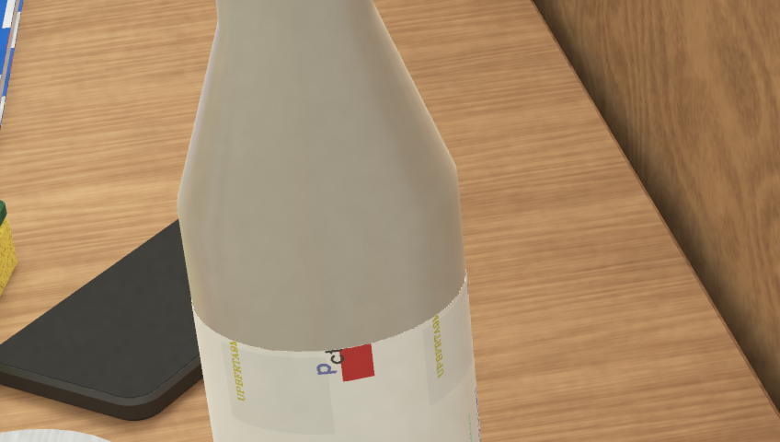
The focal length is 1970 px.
From the camera, how far is the point at (746, 429)? 56.7 centimetres
what depth is the point at (239, 202) at 39.5 centimetres
Which lies at a shorter distance from the camera: the point at (143, 138) or the point at (387, 344)? the point at (387, 344)
Which object lies further away from the lens, the point at (52, 33) or the point at (186, 371)? the point at (52, 33)
What distance separates the point at (600, 297) from the camera? 64.3 centimetres
